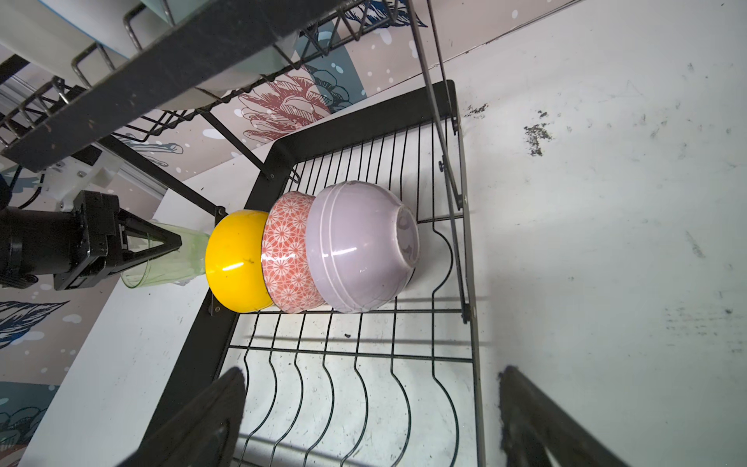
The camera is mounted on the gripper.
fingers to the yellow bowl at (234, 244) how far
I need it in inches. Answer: 8.5
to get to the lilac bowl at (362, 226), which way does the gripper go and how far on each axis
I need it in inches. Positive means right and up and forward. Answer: [-0.2, +0.0, +4.6]
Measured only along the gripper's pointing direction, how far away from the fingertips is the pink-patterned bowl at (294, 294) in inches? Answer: 4.7
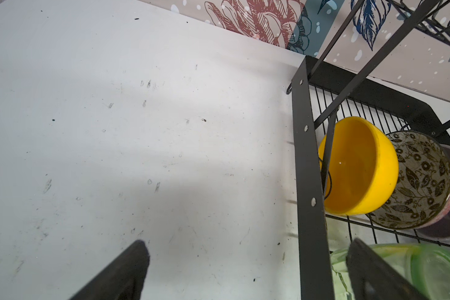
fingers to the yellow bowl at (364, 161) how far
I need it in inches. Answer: 8.3
